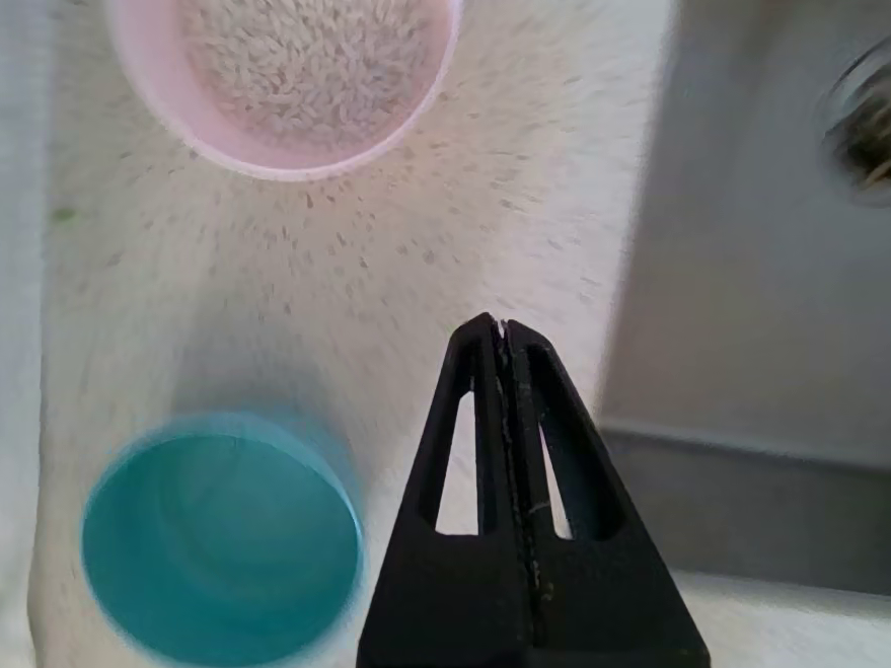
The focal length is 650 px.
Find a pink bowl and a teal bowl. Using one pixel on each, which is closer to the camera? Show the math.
Pink bowl: pixel (283, 82), depth ≈ 27.8 cm
Teal bowl: pixel (221, 542), depth ≈ 31.6 cm
Depths: 27.8 < 31.6
Closer: pink bowl
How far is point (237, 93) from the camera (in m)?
0.279
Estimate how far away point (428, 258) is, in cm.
29.8
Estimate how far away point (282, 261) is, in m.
0.297
